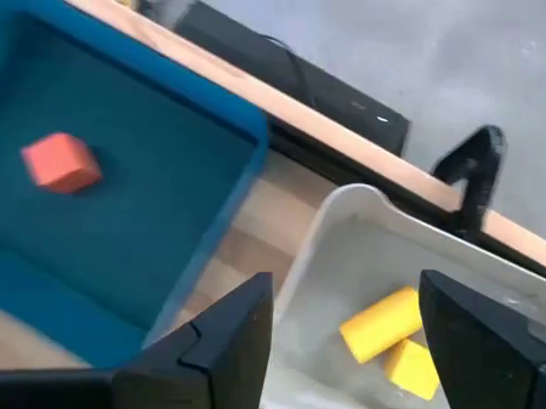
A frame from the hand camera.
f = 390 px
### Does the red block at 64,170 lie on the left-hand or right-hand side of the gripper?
left

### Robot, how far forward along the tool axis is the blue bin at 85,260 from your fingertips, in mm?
178

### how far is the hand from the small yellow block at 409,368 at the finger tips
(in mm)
186

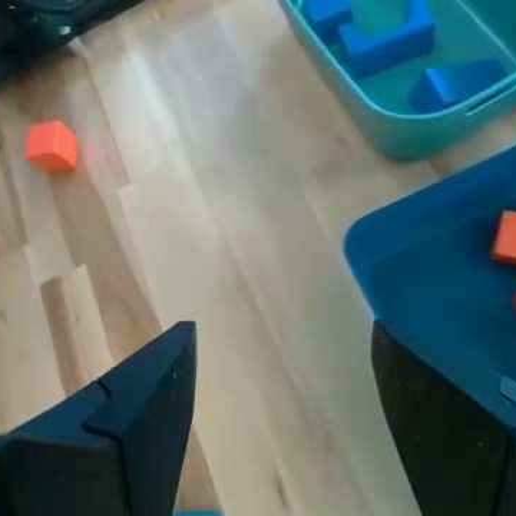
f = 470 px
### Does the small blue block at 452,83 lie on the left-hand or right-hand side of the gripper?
right

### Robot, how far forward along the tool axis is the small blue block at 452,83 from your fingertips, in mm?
238

